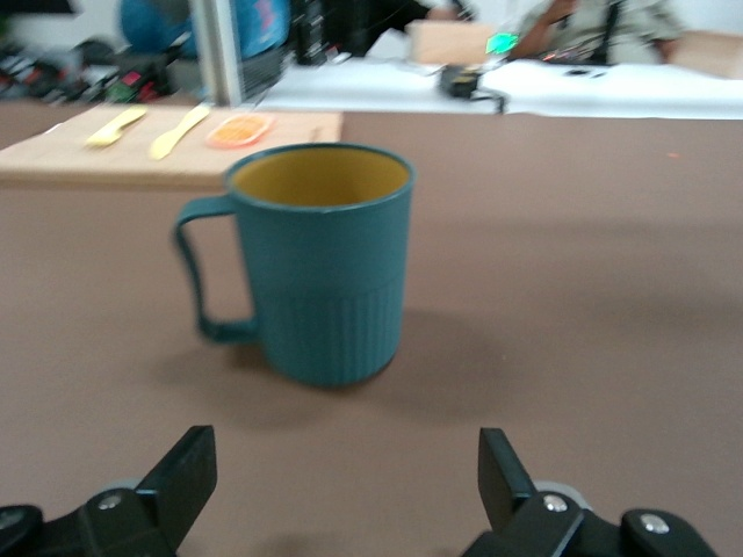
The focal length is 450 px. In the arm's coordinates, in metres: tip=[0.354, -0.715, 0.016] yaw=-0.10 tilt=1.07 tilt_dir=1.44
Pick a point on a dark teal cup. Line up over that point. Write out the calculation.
Dark teal cup: at (320, 209)
Where the gripper would land: (346, 489)
Offset right in the image ≈ -0.012 m
Offset up in the image ≈ 0.055 m
Image right, in the arm's axes = (cos(yaw), sin(yaw)) = (cos(-0.10), sin(-0.10)) = (0.995, -0.100)
Image up, in the arm's axes = (-sin(yaw), cos(yaw)) = (0.100, 0.995)
Move = offset right × image right + offset up × image up = -0.012 × (0.995, -0.100) + 0.055 × (0.100, 0.995) = (-0.006, 0.056) m
Goal = tip + move = (0.354, -0.715) + (-0.006, 0.056) = (0.348, -0.659) m
Distance to move = √((-0.006)² + 0.056²) = 0.056 m
Lined up before the move (within 0.02 m)? 0.056 ≥ 0.02, so no
